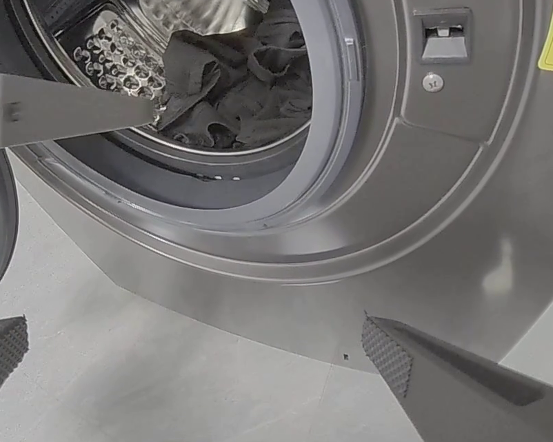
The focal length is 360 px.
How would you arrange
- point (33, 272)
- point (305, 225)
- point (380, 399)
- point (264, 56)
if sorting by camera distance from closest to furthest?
point (305, 225)
point (264, 56)
point (380, 399)
point (33, 272)

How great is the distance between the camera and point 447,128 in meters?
0.154

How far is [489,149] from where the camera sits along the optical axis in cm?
15.4

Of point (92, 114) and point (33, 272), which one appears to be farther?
point (33, 272)

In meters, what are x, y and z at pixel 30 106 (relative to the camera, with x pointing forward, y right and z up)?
(0.112, -0.094, 0.042)

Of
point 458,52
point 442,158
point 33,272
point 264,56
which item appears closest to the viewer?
point 458,52

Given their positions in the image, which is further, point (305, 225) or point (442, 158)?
point (305, 225)

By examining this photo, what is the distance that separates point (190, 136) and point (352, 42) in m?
0.259

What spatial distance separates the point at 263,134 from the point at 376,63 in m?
0.198

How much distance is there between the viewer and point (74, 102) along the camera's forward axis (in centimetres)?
12.6

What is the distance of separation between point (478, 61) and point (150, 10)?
496 mm

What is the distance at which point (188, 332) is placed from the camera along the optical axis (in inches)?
23.06

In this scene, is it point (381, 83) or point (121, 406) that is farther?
point (121, 406)

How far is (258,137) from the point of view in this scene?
0.332m

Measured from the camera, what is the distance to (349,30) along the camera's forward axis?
12.9 centimetres

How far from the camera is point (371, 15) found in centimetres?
12.4

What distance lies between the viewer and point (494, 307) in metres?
0.256

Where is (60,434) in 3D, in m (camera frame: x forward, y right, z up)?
(0.495, -0.328, -0.375)

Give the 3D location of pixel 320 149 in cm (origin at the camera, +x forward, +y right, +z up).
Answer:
(18.8, 2.4, 3.7)

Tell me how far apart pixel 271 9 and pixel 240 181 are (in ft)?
0.704

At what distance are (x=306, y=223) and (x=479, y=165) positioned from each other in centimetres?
12.2

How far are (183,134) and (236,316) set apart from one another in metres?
0.252

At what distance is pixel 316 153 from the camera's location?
192 millimetres
